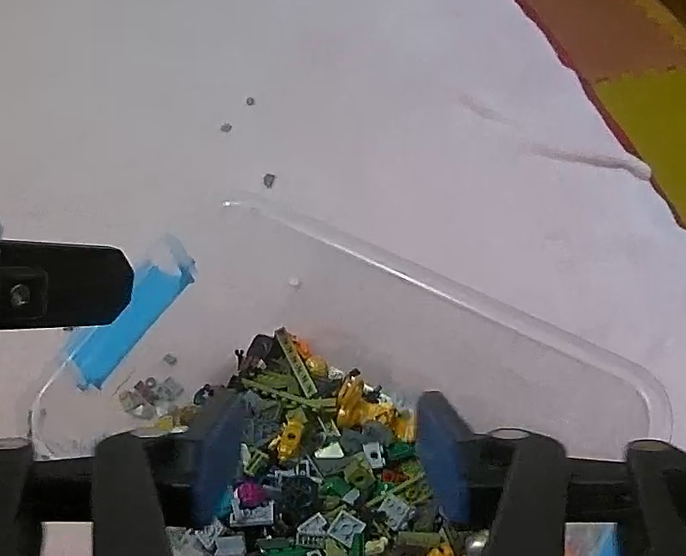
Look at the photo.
Q: From the camera, how far is point [371, 89] (inches)?
A: about 25.6 inches
Q: what is distance between point [320, 440] and point [88, 138]
Answer in inches.
A: about 18.0 inches
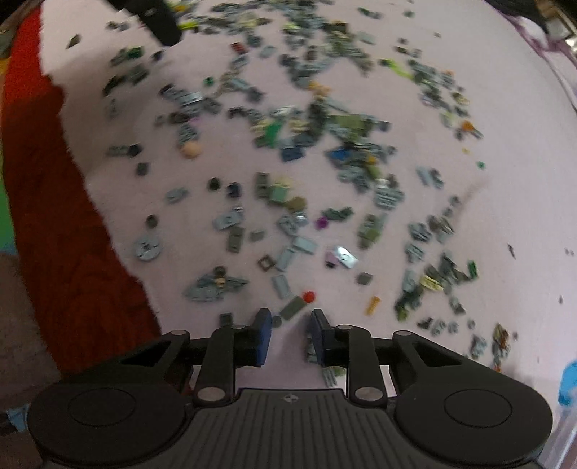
Q: From the camera, how far is point [304, 98] (inches)?
A: about 7.6 inches
Q: what is distance between point [514, 282] and point [241, 162]
Answer in inches.
A: about 12.1 inches
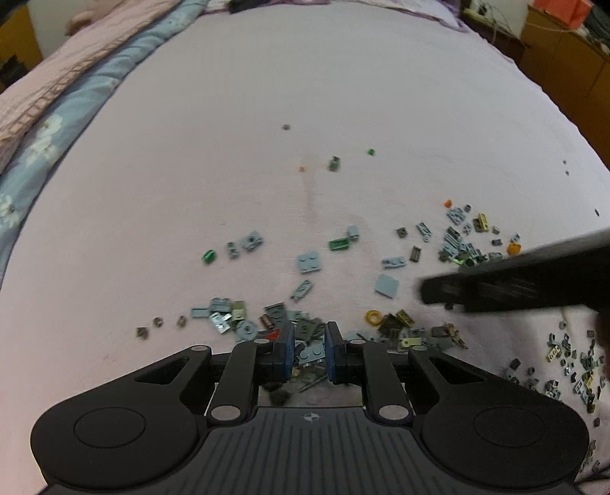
Q: From the camera, how far is point [102, 300] (inches)?
A: about 8.4 inches
Q: what is distance between point [102, 300] and point [464, 127]
Answer in inches.
A: about 21.1 inches
